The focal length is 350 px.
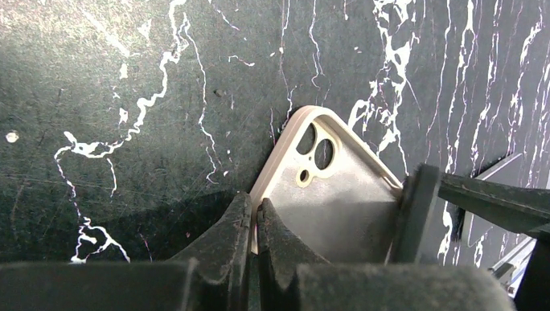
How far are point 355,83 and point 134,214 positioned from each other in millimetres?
133

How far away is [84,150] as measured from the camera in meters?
0.11

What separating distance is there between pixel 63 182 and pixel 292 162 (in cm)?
9.8

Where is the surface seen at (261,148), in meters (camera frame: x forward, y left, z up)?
(0.157, 0.006, 0.003)

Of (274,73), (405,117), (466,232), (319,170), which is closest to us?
(274,73)

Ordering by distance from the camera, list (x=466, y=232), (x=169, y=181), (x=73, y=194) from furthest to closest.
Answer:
(x=466, y=232)
(x=169, y=181)
(x=73, y=194)

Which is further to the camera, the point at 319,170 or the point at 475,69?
the point at 475,69

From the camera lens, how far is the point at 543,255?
176 millimetres

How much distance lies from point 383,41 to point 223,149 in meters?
0.12

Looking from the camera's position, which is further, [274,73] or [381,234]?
[381,234]

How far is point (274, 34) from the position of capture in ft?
0.49

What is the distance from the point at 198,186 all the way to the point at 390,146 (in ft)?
0.46

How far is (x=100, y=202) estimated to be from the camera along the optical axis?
113 mm

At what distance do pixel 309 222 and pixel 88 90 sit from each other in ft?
0.41

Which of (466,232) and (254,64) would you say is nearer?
(254,64)

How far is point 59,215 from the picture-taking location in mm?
105

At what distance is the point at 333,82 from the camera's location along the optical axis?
0.18 meters

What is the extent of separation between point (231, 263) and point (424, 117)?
0.716ft

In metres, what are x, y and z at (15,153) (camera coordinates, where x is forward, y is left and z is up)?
(0.095, 0.074, 0.001)

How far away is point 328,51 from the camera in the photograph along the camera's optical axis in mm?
174

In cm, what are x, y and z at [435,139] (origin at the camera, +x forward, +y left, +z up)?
(27.3, -12.3, 1.2)

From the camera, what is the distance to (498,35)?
31.8cm

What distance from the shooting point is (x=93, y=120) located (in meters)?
0.11
